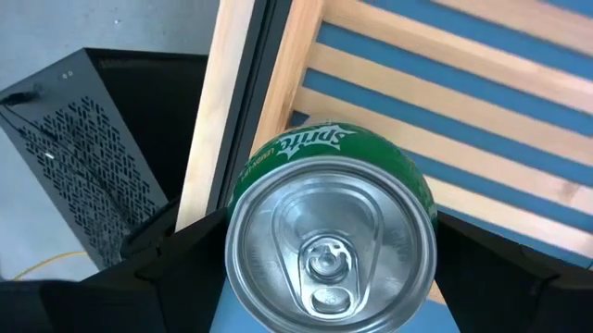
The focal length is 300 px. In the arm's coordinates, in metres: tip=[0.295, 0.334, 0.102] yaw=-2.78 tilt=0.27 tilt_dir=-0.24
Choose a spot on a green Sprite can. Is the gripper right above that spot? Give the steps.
Green Sprite can: pixel (331, 230)
Spot straight below the gripper: (327, 221)
Error right in the image ≈ 0.005 m
Error up in the image ≈ 0.009 m, after correcting for the viewing angle (in raw pixels, the point is below the landing spot)
Image right, in the arm's axes = (cos(yaw), sin(yaw)) = (cos(-2.78), sin(-2.78)) = (-0.935, -0.354)
Image up, in the arm's axes = (-sin(yaw), cos(yaw)) = (0.354, -0.935)
Move = error right × image right + error up × image up = 0.005 × (-0.935, -0.354) + 0.009 × (0.354, -0.935) = (-0.001, -0.010) m
Target = tip + move = (0.295, 0.334) + (-0.001, -0.010) = (0.294, 0.324) m
Distance to move = √((-0.001)² + (-0.010)²) = 0.010 m
Lined up (within 0.02 m)? 0.010 < 0.02, so yes
